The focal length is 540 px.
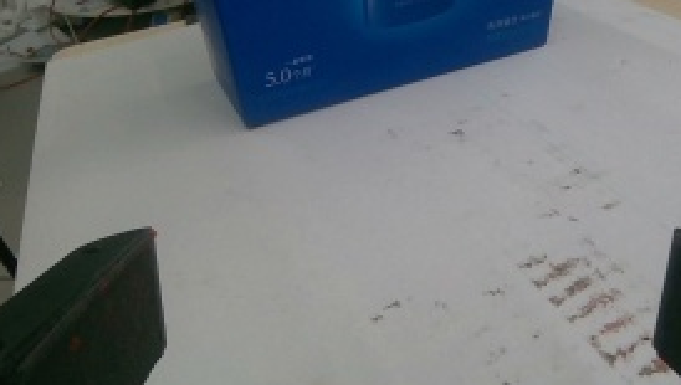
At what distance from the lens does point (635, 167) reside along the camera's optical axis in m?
0.194

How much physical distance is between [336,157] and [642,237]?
121mm

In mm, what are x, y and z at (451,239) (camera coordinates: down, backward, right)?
(16, -183, 38)

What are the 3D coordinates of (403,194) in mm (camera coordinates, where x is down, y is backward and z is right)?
(1, -207, 24)

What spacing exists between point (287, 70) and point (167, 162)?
2.75 inches

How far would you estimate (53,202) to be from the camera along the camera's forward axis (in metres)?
0.244

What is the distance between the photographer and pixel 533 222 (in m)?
0.182

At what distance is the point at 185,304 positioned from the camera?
0.184m

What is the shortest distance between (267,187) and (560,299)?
0.123 m

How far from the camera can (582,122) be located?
0.220 m

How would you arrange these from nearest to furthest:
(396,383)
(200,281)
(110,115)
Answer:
(396,383), (200,281), (110,115)

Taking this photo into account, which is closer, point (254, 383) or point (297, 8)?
point (254, 383)

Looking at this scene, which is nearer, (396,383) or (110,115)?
(396,383)

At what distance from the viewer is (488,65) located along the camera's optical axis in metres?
0.270

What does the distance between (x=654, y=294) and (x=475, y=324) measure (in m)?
0.052

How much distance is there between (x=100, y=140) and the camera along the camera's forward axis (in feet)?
0.929

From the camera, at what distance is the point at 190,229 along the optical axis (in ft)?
0.700

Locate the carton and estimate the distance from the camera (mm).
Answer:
(366, 6), 243 mm
